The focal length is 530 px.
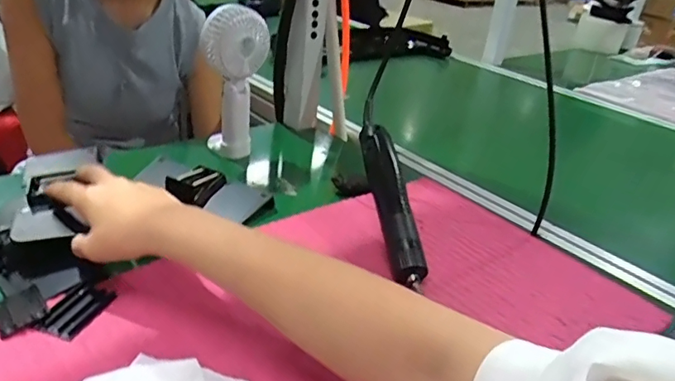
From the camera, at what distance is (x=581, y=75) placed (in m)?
1.547

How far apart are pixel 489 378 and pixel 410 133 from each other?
1.786m

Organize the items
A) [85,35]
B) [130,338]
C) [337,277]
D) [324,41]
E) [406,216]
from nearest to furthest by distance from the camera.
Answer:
1. [337,277]
2. [130,338]
3. [406,216]
4. [324,41]
5. [85,35]

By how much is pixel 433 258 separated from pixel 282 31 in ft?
1.429

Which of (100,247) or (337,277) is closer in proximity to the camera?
(337,277)

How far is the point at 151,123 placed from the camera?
1.016 metres

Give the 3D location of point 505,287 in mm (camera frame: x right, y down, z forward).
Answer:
(161, 94, 506)

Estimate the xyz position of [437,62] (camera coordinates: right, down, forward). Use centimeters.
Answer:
(27.9, -35.7, 147.0)

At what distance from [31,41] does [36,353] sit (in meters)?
0.623

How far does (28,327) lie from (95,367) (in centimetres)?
6.7

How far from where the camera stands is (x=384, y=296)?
344 mm

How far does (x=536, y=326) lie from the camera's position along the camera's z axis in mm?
468

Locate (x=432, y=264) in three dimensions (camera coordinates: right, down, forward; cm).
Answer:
(9.6, 7.5, 53.2)

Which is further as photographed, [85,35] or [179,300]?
[85,35]

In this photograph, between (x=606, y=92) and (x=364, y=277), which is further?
(x=606, y=92)

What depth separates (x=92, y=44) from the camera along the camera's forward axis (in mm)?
886

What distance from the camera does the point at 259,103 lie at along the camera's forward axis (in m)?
1.031

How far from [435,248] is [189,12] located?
0.652 meters

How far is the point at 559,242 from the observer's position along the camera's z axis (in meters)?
0.607

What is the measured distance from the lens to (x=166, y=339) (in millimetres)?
401

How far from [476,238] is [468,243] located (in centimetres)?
1.4

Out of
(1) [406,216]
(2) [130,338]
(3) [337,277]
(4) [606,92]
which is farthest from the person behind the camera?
(4) [606,92]

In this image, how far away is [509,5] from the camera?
4.833ft
